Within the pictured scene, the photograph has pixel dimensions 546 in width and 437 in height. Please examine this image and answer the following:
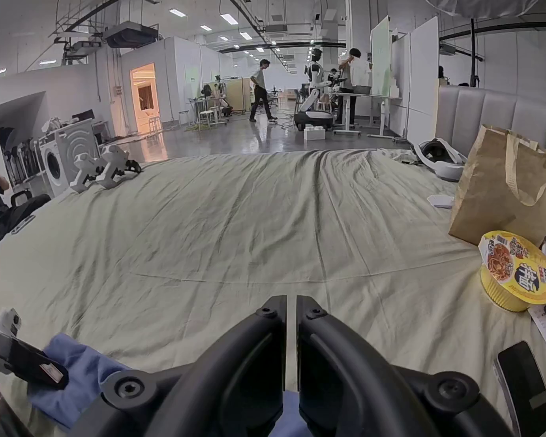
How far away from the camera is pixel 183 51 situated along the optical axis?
5426mm

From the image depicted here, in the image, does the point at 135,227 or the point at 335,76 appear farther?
the point at 335,76

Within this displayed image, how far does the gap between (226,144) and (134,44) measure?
17.723ft

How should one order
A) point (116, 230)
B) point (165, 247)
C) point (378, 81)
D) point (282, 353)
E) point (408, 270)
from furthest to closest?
point (378, 81) → point (116, 230) → point (165, 247) → point (408, 270) → point (282, 353)

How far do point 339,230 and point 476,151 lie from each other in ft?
1.06

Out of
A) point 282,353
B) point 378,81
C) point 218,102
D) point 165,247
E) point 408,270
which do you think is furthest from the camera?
point 218,102

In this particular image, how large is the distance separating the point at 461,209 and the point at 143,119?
8205mm

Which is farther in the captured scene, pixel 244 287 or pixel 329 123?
pixel 329 123

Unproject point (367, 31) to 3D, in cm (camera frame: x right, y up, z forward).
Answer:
(226.1, 465.9, 393.4)

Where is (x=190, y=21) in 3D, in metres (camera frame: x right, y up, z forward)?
(-2.794, 6.110, 4.960)

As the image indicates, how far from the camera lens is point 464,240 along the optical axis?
365mm

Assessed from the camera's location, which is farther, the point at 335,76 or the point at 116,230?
the point at 335,76

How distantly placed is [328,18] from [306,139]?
5223 mm

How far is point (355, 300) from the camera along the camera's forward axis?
304mm

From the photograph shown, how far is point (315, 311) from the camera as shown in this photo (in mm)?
85

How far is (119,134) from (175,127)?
2.03m

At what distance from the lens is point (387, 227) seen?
1.457 feet

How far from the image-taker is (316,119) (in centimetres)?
364.6

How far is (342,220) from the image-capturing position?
1.590ft

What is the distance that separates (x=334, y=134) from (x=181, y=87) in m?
5.14

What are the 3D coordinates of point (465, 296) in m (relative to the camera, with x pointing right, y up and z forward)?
(0.308, -0.133, 0.260)

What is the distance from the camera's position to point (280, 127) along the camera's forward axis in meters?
4.50

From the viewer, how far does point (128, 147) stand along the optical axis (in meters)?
4.84
